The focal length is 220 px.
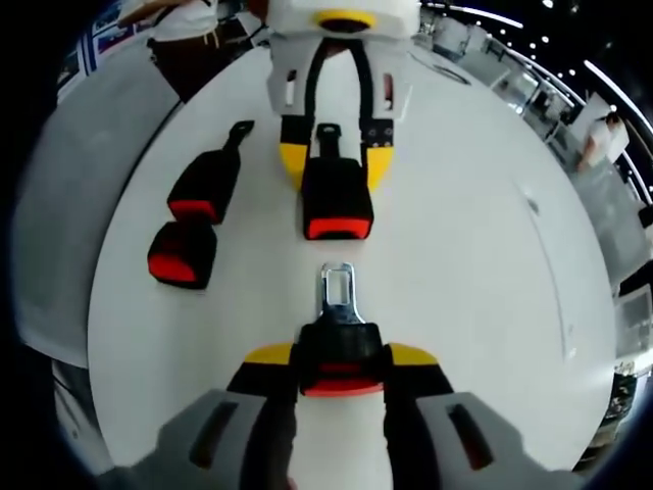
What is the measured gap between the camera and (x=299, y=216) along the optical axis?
0.176m

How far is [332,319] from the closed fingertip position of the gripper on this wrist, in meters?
0.021

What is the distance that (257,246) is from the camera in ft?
0.525

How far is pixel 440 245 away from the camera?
18.0cm

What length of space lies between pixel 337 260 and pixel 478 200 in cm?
19.4

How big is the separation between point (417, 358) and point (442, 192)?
0.188m

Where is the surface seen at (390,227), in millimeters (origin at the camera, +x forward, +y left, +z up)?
(182, -49, 19)

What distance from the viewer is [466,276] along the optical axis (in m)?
0.170

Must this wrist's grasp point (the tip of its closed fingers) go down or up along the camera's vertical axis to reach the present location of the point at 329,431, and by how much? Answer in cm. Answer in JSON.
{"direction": "down", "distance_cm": 6.2}

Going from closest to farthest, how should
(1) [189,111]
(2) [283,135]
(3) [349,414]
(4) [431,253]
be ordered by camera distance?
(3) [349,414]
(2) [283,135]
(4) [431,253]
(1) [189,111]

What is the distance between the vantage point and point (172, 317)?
0.126 m

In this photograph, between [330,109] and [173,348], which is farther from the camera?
[330,109]

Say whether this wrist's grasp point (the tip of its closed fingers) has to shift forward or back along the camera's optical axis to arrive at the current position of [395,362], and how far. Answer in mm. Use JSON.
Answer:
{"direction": "back", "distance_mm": 42}

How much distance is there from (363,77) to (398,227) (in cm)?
12.7

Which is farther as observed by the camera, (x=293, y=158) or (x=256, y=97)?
(x=256, y=97)

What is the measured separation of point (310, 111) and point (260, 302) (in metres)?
0.142

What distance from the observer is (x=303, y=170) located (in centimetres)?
16.4

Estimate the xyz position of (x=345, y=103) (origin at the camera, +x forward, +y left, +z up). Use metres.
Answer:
(0.274, -0.017, 0.221)

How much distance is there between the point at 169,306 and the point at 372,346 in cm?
15.3

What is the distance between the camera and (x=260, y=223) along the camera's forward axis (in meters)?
0.169

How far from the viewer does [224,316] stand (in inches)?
5.28

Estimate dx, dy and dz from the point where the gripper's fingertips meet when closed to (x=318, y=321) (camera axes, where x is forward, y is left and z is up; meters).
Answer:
(0.013, 0.014, 0.014)

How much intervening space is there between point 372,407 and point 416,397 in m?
0.084

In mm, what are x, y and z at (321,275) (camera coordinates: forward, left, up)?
(156, 9, -19)

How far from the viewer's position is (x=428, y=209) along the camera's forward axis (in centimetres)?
19.7

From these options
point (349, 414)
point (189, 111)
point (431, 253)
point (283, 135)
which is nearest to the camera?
point (349, 414)

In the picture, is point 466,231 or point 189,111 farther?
point 189,111
